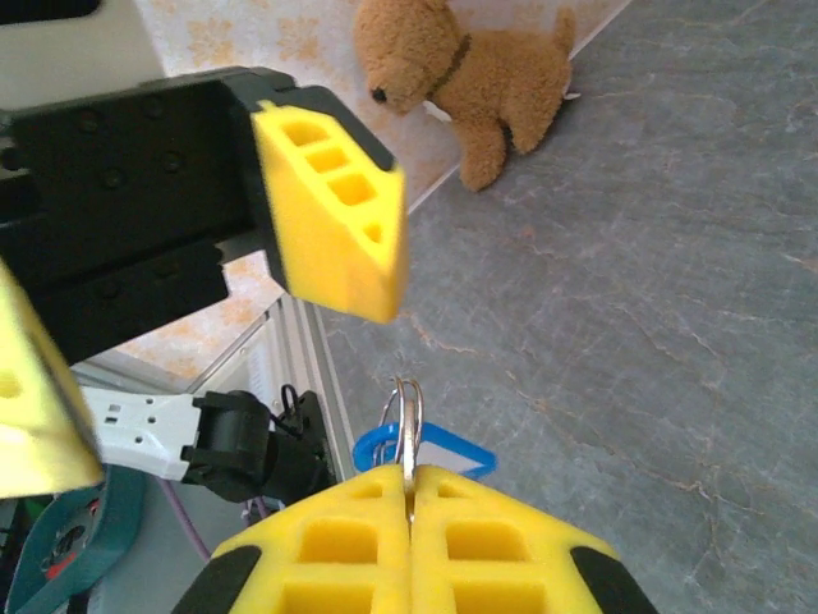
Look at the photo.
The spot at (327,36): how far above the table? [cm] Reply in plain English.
The spot at (327,36) is 20 centimetres above the table.
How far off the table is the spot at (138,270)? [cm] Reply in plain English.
The spot at (138,270) is 32 centimetres above the table.
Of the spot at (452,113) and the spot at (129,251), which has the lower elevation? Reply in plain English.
Of the spot at (452,113) and the spot at (129,251), the spot at (452,113) is lower.
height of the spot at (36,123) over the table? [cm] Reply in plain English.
Relative to the table, the height of the spot at (36,123) is 36 centimetres.
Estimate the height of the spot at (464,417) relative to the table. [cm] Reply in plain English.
Measured up from the table, the spot at (464,417) is at 0 centimetres.
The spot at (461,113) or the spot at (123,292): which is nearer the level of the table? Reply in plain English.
Of the spot at (461,113) and the spot at (123,292), the spot at (461,113) is lower.
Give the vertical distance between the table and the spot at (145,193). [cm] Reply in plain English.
Measured up from the table, the spot at (145,193) is at 33 centimetres.
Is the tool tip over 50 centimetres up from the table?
No.
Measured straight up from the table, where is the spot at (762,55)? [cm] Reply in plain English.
The spot at (762,55) is 0 centimetres above the table.
